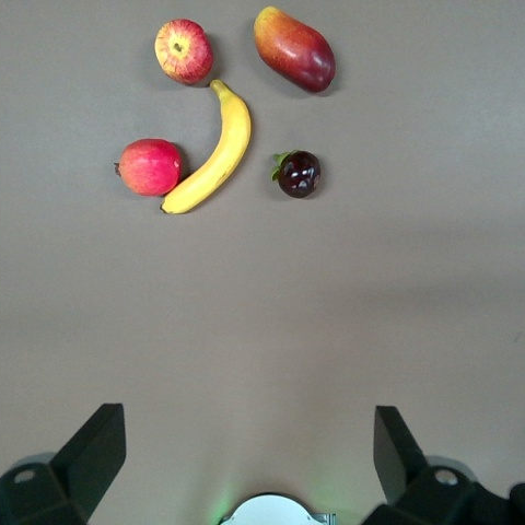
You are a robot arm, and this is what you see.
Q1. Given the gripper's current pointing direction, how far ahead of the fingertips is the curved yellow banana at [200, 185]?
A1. 41.7 cm.

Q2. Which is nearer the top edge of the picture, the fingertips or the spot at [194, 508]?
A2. The fingertips are nearer the top of the picture than the spot at [194, 508].

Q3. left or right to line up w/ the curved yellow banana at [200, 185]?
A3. Left, no doubt.

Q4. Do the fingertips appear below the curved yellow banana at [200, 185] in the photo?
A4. Yes.

